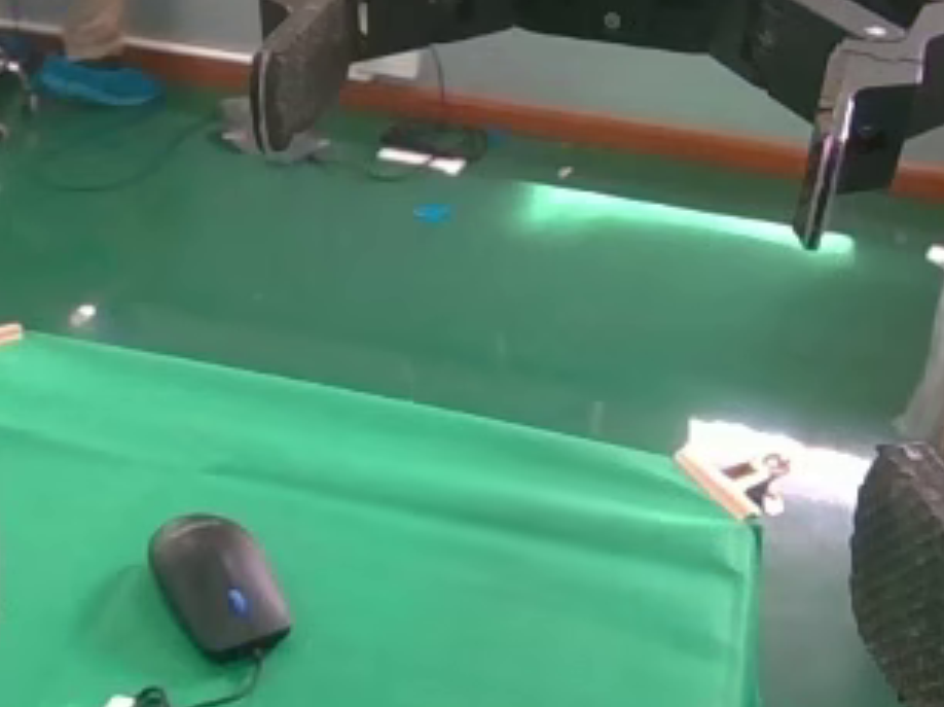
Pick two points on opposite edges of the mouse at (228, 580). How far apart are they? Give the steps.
True size ≈ 5.9 cm
Edges: (170, 610), (266, 562)
Size in the image = √((266 - 170)² + (610 - 562)²) = 107 px
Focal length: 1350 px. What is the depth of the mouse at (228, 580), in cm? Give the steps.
Depth = focal length · true size / size in the image = 1350 · 5.9 / 107 = 74.4 cm
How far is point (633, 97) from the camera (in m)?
3.21
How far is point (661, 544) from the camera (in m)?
0.81
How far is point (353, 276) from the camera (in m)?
2.67
